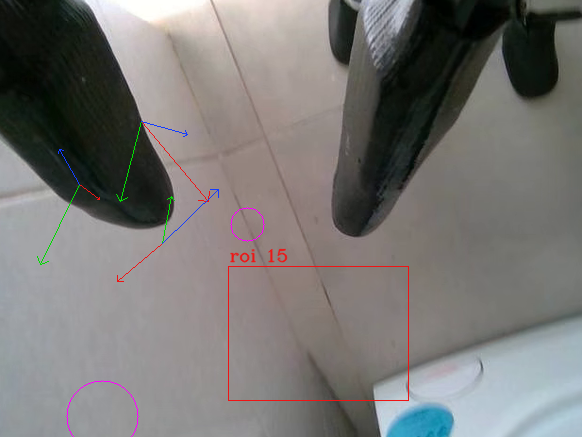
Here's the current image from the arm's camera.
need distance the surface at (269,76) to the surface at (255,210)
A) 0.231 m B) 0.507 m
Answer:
A
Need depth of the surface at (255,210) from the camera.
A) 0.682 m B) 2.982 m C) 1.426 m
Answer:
A
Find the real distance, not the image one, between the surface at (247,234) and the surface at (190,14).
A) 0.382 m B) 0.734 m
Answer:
A
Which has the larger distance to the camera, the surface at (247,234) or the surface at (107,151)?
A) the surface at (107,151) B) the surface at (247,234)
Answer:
B
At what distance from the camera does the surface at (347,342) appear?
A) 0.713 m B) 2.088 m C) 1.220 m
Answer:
A
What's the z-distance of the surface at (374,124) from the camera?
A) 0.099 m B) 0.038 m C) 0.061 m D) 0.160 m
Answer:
C
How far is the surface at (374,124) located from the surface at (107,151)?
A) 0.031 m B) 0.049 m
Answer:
B
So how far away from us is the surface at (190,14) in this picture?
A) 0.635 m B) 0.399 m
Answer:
A
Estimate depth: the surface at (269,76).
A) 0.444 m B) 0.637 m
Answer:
B
